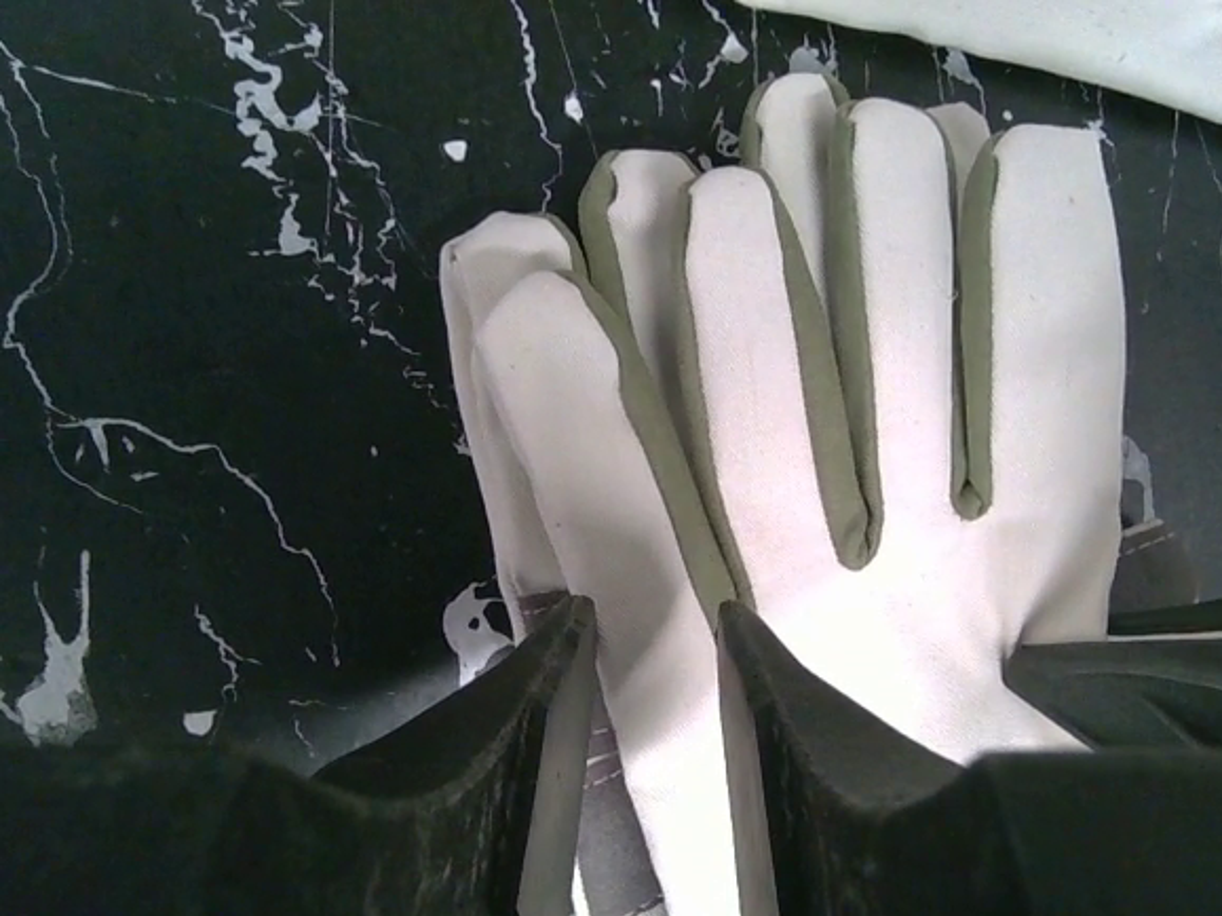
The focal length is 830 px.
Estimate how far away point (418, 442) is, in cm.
17.1
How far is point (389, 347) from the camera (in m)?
0.167
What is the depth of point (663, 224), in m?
0.162
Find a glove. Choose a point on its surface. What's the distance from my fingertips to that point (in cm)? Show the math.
Where the fingertips would meet: pixel (655, 618), depth ≈ 14.9 cm
Glove: pixel (817, 395), depth ≈ 17.2 cm
Ahead = object depth - fingertip depth = 17.2 - 14.9 = 2.3 cm
Right of the fingertips ≈ 3.4 cm
Down from the fingertips ≈ -4.3 cm
Total distance = √(ahead² + right² + down²) = √(2.3² + 3.4² + (-4.3)²) = 5.9 cm
